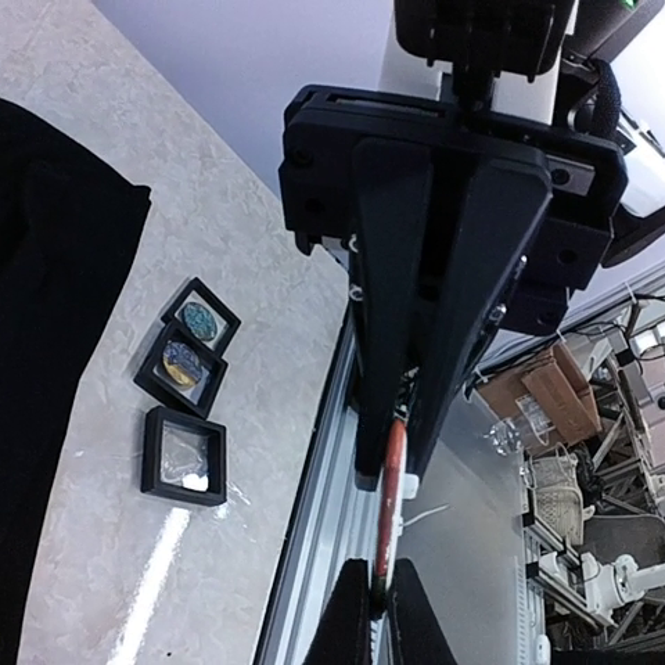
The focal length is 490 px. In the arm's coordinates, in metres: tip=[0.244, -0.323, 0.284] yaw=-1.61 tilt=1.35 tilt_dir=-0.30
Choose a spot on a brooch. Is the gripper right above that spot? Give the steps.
Brooch: at (392, 499)
Where the gripper would land: (35, 617)
Offset right in the picture ≈ -0.010 m, after correcting for the viewing angle (in raw pixels, the point is right of the landing spot)
Offset up in the picture ≈ 0.012 m
Picture right, in the arm's axes = (cos(yaw), sin(yaw)) = (cos(-1.61), sin(-1.61)) = (-0.039, -0.999)
Picture up, in the arm's axes = (-sin(yaw), cos(yaw)) = (0.999, -0.039)
Move = offset right * picture right + offset up * picture up = -0.010 * (-0.039, -0.999) + 0.012 * (0.999, -0.039) = (0.012, 0.010) m
New position = tip + move = (0.244, -0.323) + (0.012, 0.010) = (0.256, -0.313) m
Distance to move = sqrt(0.012^2 + 0.010^2) = 0.016 m
Lined up (within 0.02 m)? 0.016 < 0.02, so yes
